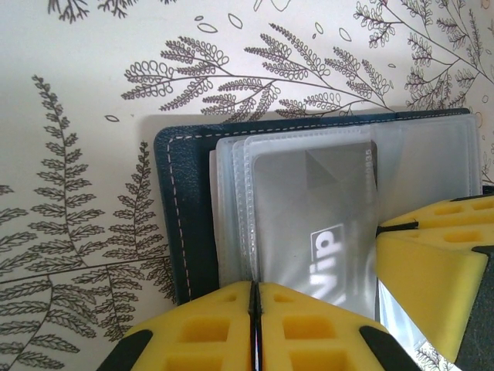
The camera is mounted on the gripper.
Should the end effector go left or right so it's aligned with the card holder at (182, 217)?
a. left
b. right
a
